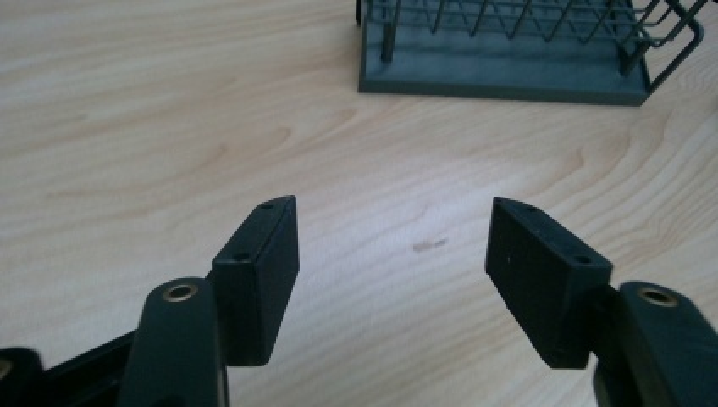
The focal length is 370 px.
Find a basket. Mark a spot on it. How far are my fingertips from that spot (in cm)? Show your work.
Where the fingertips would meet: pixel (390, 228), depth ≈ 11.4 cm
Basket: pixel (510, 77), depth ≈ 27.4 cm
Forward = object depth − fingertip depth = 27.4 − 11.4 = 16.0 cm
Right of the fingertips ≈ 10.4 cm
Down from the fingertips ≈ -10.2 cm
Distance = √(forward² + right² + down²) = √(16.0² + 10.4² + (-10.2)²) = 21.6 cm
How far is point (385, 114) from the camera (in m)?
0.264
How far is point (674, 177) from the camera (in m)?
0.256
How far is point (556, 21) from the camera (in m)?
0.296
